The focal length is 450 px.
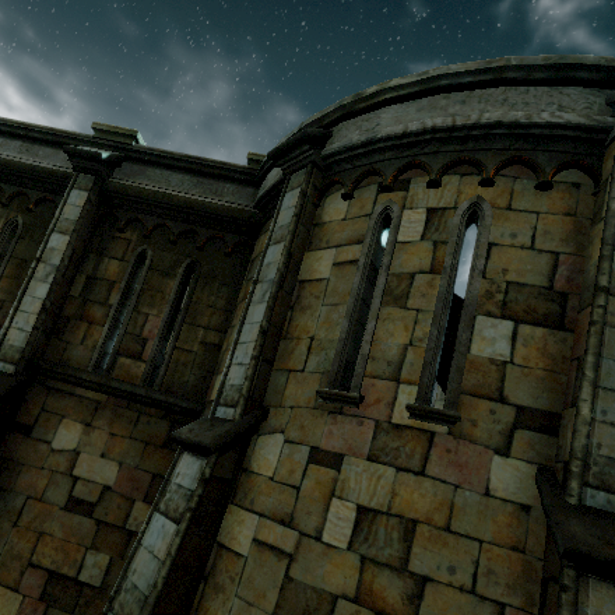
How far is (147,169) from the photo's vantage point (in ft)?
29.0

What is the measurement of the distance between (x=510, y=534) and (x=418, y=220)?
352cm

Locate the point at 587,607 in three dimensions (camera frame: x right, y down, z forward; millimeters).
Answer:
(2098, 2257, 3279)

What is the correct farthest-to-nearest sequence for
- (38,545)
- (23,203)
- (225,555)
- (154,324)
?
(23,203), (154,324), (38,545), (225,555)

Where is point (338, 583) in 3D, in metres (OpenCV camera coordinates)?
(0.30, 2.64, 4.03)

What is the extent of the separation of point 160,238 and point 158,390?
9.69 feet

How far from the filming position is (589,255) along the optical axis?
4.93m

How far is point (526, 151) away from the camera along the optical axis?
5504mm

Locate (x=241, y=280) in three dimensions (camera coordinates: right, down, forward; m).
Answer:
(-1.22, -0.46, 8.11)

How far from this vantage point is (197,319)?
25.7 ft

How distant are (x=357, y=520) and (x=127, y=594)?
2.78 m

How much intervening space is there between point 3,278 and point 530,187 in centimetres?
866

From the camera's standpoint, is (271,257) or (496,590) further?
(271,257)

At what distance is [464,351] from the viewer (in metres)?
4.72

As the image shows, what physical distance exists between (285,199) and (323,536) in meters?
4.67

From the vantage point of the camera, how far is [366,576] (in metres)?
3.99

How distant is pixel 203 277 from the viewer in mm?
8133

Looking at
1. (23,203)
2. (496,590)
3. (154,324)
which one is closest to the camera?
(496,590)

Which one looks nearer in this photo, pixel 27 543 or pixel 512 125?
pixel 512 125

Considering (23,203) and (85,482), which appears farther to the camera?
(23,203)

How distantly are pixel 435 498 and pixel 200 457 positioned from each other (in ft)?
8.74

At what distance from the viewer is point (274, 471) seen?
4974 mm

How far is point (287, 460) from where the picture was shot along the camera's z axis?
4.96 m
